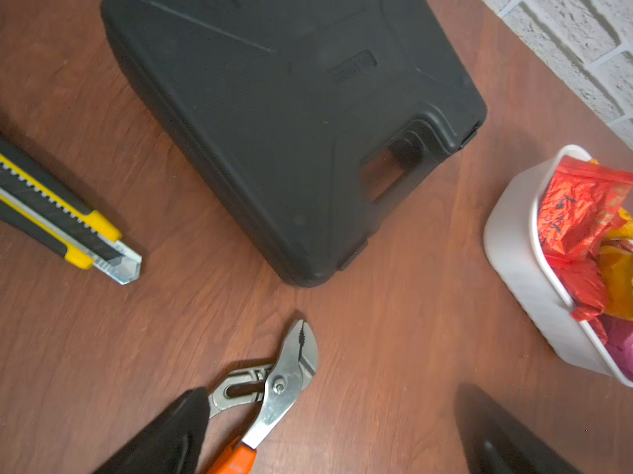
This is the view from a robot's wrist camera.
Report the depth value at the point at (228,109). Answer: 16 centimeters.
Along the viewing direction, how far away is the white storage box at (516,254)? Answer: 26 centimeters.
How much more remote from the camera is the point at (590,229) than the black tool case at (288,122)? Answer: 5 centimeters.
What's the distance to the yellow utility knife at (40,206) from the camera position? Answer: 17 centimeters.
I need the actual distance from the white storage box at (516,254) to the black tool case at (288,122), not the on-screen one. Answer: 25 centimeters.
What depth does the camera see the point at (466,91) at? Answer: 23 centimeters.
